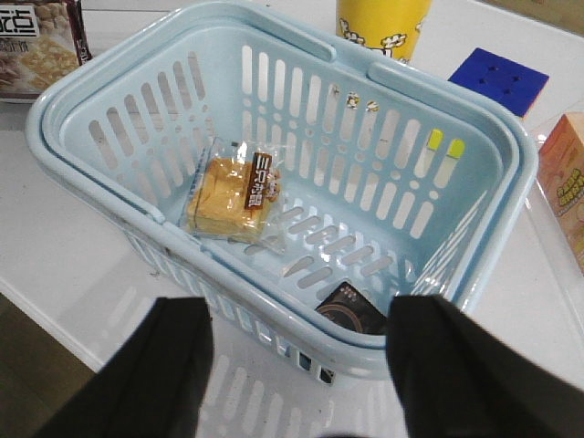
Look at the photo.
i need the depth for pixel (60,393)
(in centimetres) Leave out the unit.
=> 112.7
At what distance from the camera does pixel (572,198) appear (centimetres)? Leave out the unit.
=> 46.6
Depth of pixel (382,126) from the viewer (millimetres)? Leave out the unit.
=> 381
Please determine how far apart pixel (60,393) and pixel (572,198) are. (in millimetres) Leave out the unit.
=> 1182
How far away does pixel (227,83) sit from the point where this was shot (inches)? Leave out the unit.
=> 17.7
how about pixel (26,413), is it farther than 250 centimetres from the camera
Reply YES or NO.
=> NO
